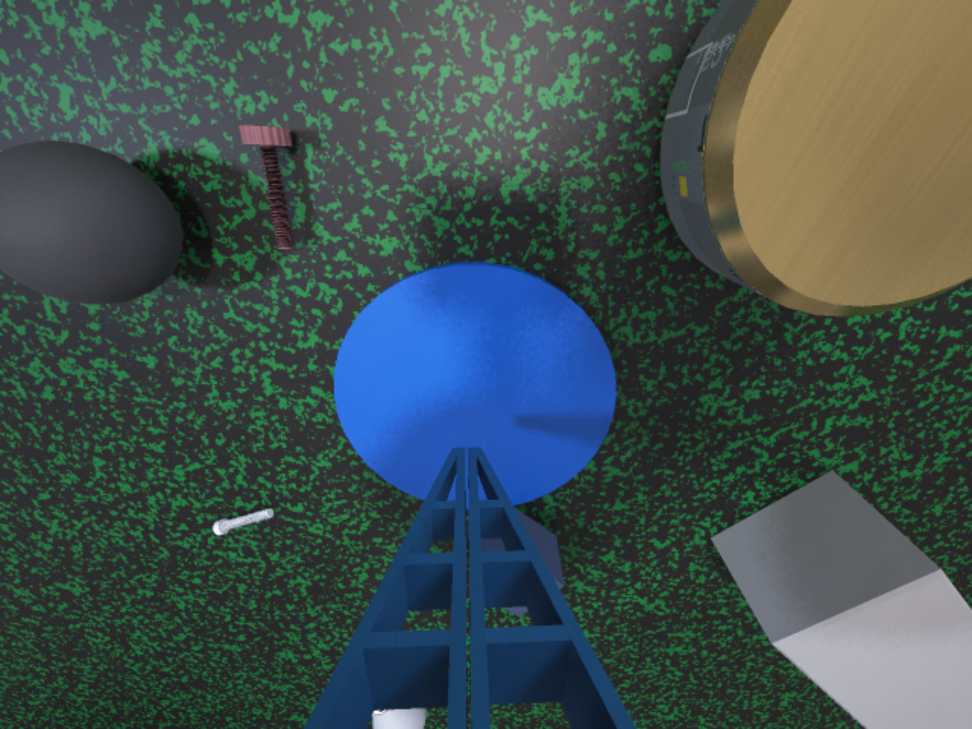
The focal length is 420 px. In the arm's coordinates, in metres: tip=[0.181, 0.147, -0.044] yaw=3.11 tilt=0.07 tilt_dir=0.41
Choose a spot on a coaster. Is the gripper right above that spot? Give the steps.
Coaster: at (476, 380)
Where the gripper would land: (470, 414)
Offset right in the picture ≈ 0.003 m
Offset up in the picture ≈ 0.014 m
Picture right, in the arm's axes = (cos(yaw), sin(yaw)) = (cos(3.11), sin(3.11)) = (-1.000, 0.032)
Picture up, in the arm's axes = (-sin(yaw), cos(yaw)) = (-0.032, -1.000)
Move = offset right × picture right + offset up × picture up = 0.003 × (-1.000, 0.032) + 0.014 × (-0.032, -1.000) = (-0.003, -0.014) m
New position = tip + move = (0.181, 0.147) + (-0.003, -0.014) = (0.178, 0.133) m
Length of the move = √((-0.003)² + (-0.014)²) = 0.014 m
Lined up (within 0.02 m)? 0.014 < 0.02, so yes
